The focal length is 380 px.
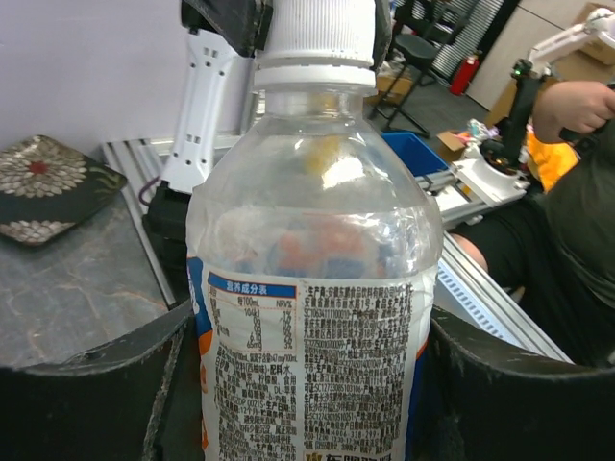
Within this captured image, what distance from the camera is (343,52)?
82mm

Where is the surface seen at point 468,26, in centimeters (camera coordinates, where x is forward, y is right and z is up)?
(363.6, 151.6, 200.7)

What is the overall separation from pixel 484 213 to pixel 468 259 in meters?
0.185

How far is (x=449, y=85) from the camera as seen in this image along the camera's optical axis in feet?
12.686

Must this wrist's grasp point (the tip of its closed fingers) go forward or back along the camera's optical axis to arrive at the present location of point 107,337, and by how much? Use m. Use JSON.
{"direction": "forward", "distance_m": 0.325}

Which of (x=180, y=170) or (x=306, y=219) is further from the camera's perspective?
(x=180, y=170)

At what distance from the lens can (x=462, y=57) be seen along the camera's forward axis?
3750 millimetres

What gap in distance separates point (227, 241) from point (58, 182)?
0.665m

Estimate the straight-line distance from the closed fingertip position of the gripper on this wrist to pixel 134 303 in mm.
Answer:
448

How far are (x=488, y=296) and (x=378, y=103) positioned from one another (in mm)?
2482

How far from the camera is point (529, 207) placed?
3.150 feet

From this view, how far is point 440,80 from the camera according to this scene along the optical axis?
3908mm

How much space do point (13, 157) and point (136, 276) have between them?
301 mm

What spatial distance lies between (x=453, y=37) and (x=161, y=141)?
339.4 cm

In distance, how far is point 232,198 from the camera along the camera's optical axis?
0.267 feet

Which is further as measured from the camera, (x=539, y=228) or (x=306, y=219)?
(x=539, y=228)

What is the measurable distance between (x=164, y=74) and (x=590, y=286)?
1.039 metres

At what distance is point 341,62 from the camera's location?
83 millimetres

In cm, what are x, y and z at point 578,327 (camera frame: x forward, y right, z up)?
(89.7, 64.1, -23.2)

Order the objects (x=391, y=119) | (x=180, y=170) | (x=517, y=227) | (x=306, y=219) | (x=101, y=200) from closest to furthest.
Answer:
1. (x=306, y=219)
2. (x=180, y=170)
3. (x=101, y=200)
4. (x=517, y=227)
5. (x=391, y=119)

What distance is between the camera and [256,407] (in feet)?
0.284

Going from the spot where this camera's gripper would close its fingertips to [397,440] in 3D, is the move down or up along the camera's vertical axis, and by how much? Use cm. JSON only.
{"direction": "down", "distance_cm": 2.1}

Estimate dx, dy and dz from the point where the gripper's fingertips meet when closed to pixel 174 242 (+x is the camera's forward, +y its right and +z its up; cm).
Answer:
(37.4, -19.2, 0.4)

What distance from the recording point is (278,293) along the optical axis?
7.6cm

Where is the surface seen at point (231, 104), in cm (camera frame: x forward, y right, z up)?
(78.8, -17.2, 26.8)

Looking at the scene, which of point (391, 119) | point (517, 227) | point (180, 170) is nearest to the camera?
point (180, 170)
